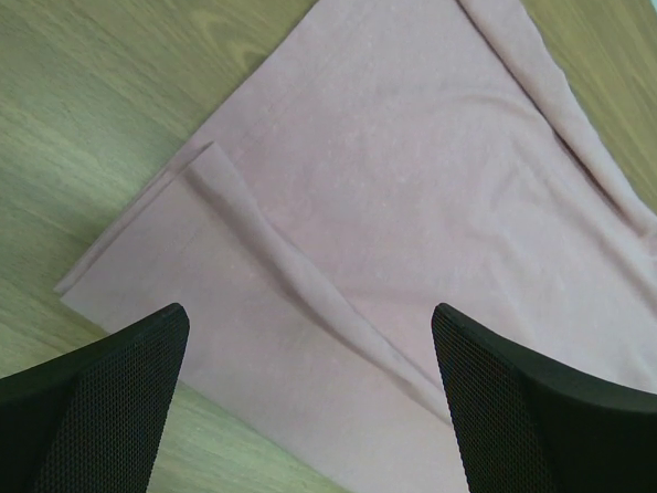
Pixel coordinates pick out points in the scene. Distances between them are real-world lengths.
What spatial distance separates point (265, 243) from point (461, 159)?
153mm

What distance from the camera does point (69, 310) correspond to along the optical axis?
0.20 meters

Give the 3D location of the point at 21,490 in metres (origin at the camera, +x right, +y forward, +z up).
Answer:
(-0.050, 0.068, -0.040)

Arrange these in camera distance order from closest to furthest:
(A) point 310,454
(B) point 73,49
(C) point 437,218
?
(B) point 73,49 → (A) point 310,454 → (C) point 437,218

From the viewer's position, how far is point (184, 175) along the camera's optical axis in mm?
216

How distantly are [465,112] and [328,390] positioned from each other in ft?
0.68

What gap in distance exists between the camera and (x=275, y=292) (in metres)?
0.24

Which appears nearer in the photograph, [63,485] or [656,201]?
[63,485]

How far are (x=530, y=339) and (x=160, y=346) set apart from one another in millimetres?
310

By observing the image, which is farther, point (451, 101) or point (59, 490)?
point (451, 101)

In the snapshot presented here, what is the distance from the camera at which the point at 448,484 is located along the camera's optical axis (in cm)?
31.3

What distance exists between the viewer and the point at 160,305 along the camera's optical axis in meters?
0.21

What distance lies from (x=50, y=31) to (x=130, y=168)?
0.07 meters

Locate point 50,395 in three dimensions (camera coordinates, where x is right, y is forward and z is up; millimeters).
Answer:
(-50, 75, -26)

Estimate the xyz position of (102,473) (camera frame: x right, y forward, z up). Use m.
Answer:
(-0.049, 0.092, -0.050)

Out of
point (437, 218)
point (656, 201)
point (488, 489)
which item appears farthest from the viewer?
point (656, 201)

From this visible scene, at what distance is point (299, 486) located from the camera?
256 millimetres

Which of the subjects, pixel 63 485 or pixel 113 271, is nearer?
pixel 63 485

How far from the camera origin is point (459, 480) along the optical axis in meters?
0.32

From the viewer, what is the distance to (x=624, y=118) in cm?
38.9

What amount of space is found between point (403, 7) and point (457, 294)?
19.2 cm

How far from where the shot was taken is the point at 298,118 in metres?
0.24

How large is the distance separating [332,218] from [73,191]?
0.13 m
